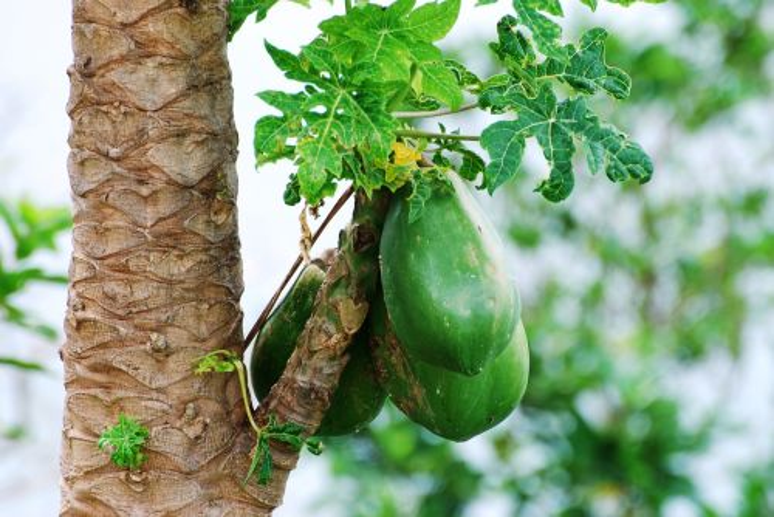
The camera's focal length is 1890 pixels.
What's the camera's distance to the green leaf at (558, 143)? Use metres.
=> 1.82m
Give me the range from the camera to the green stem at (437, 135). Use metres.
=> 1.88m
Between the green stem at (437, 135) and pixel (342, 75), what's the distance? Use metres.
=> 0.13m
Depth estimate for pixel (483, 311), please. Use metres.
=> 1.84m
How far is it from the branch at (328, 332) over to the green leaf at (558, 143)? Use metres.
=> 0.30m
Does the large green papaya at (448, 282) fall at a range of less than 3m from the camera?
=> yes
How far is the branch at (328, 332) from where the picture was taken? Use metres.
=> 1.90m
